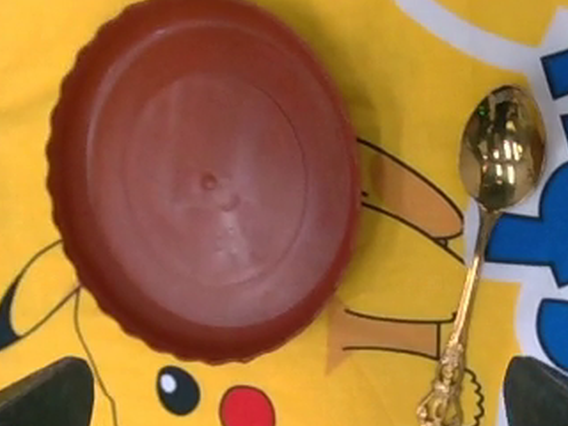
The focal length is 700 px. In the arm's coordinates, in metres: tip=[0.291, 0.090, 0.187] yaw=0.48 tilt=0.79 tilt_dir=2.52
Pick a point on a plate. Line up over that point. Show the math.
Plate: pixel (205, 187)
Spot straight below the gripper: (462, 255)
Error right in the picture ≈ -0.128 m
Error up in the picture ≈ 0.025 m
Picture right, in the arm's axes = (cos(yaw), sin(yaw)) = (cos(0.48), sin(0.48)) = (0.887, 0.462)
Picture up, in the arm's axes = (-sin(yaw), cos(yaw)) = (-0.462, 0.887)
Move = error right × picture right + error up × picture up = -0.128 × (0.887, 0.462) + 0.025 × (-0.462, 0.887) = (-0.125, -0.037) m
Goal = tip + move = (0.291, 0.090) + (-0.125, -0.037) = (0.166, 0.053) m
Length of the move = √((-0.125)² + (-0.037)²) = 0.130 m
Lined up before moving (within 0.02 m)? 0.130 ≥ 0.02, so no
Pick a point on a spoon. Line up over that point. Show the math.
Spoon: pixel (504, 135)
Spot straight below the gripper: (462, 255)
Error right in the picture ≈ 0.019 m
Error up in the picture ≈ 0.051 m
Picture right, in the arm's axes = (cos(yaw), sin(yaw)) = (cos(0.48), sin(0.48)) = (0.887, 0.462)
Picture up, in the arm's axes = (-sin(yaw), cos(yaw)) = (-0.462, 0.887)
Move = error right × picture right + error up × picture up = 0.019 × (0.887, 0.462) + 0.051 × (-0.462, 0.887) = (-0.007, 0.054) m
Goal = tip + move = (0.291, 0.090) + (-0.007, 0.054) = (0.284, 0.144) m
Length of the move = √((-0.007)² + 0.054²) = 0.054 m
Lined up before moving (within 0.02 m)? 0.054 ≥ 0.02, so no
